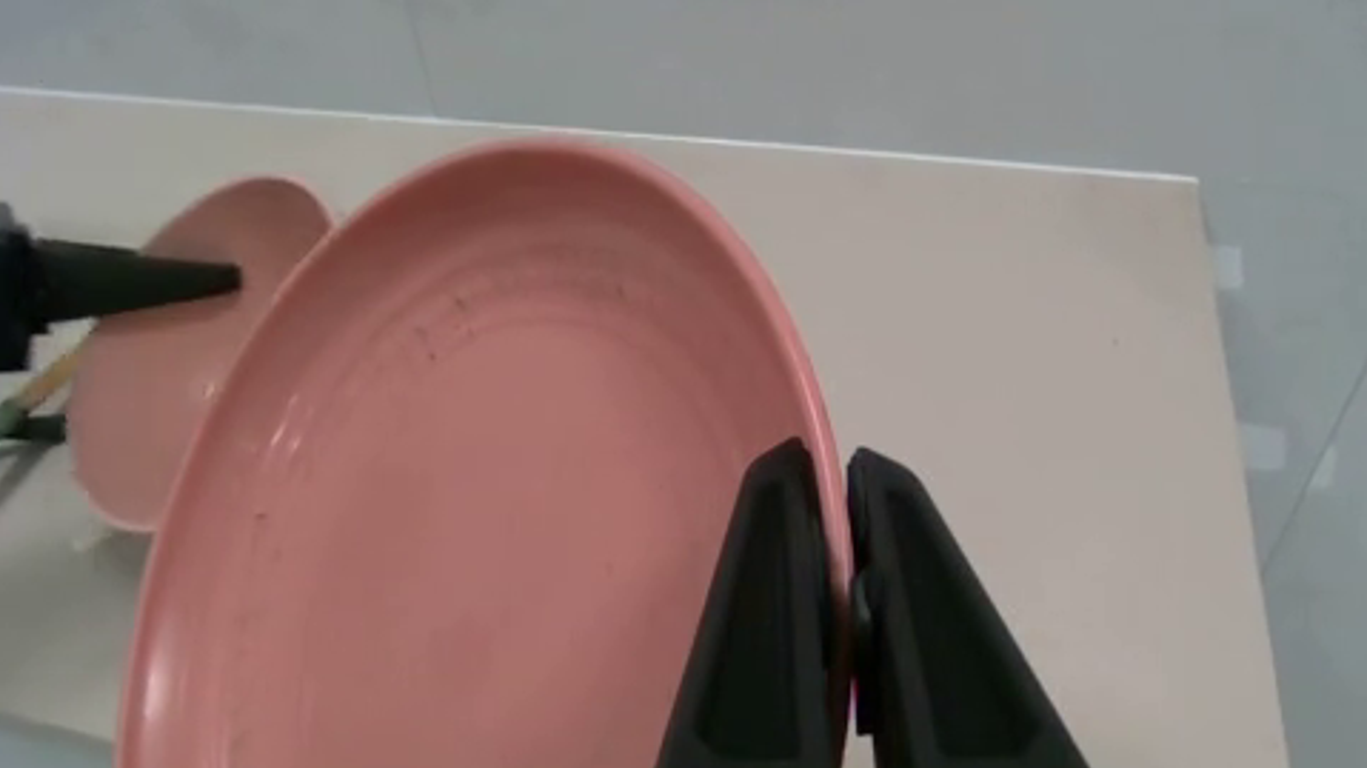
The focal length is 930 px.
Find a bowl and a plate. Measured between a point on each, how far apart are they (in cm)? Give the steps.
Bowl: pixel (175, 361), depth ≈ 36.6 cm
Plate: pixel (463, 620), depth ≈ 16.6 cm
Gap across the image ≈ 19.5 cm
Depth gap = 36.6 − 16.6 = 20.0 cm
Straight-line distance = √(gap across the image² + depth gap²) = √(19.5² + 20.0²) = 27.9 cm
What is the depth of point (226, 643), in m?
0.180
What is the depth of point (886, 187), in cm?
55.9
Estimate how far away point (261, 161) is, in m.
0.672
